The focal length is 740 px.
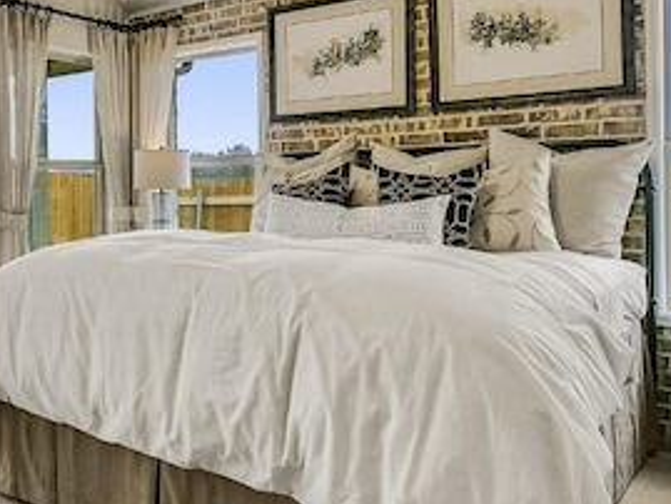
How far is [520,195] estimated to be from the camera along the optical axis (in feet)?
10.7

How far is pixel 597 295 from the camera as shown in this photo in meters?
2.49

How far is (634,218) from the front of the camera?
3.59 meters

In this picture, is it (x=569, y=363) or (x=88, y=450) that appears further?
(x=88, y=450)

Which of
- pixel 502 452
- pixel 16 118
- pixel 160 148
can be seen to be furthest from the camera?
pixel 160 148

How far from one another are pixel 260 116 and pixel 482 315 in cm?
317

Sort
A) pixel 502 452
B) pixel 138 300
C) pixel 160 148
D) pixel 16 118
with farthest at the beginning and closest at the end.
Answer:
pixel 160 148
pixel 16 118
pixel 138 300
pixel 502 452

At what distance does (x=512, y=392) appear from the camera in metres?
1.58

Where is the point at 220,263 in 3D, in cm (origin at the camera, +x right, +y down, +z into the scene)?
(-33, 3, 207)

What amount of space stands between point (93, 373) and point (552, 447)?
50.0 inches

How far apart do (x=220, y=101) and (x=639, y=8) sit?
2.44 meters

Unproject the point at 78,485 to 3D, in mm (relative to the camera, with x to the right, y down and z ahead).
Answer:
(-841, 765, 2349)

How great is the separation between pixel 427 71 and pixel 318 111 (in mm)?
678

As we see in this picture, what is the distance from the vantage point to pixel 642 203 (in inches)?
140

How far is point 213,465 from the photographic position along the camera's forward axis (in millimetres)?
1933

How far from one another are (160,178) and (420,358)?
120 inches

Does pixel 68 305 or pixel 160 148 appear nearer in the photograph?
pixel 68 305

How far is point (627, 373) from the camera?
2682 millimetres

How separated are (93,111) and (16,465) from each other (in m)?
2.94

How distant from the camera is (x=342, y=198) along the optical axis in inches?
138

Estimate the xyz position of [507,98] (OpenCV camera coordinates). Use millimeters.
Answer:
(802, -759, 3836)

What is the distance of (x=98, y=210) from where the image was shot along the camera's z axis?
4.89 meters

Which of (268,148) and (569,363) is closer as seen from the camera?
(569,363)
